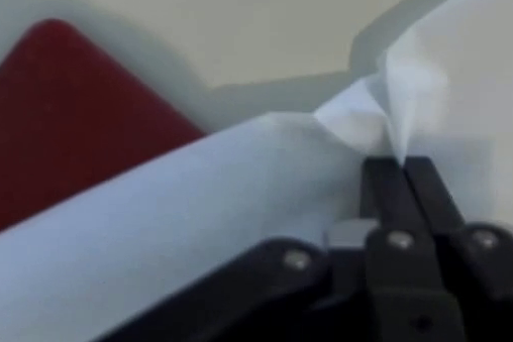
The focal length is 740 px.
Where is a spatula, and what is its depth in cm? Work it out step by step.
Location: (63, 130)
Edges: (18, 42), (87, 189)
Size in the image = √((87 - 18)² + (189 - 42)²) = 162 px
Physical size ≈ 3.7 cm
Distance = focal length × physical size / size in the image = 740 × 3.7 / 162 = 16.9 cm
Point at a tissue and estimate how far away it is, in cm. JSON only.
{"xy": [192, 224], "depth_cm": 16.6}
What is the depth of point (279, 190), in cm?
16.8
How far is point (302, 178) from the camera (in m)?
0.169
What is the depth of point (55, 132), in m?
0.170
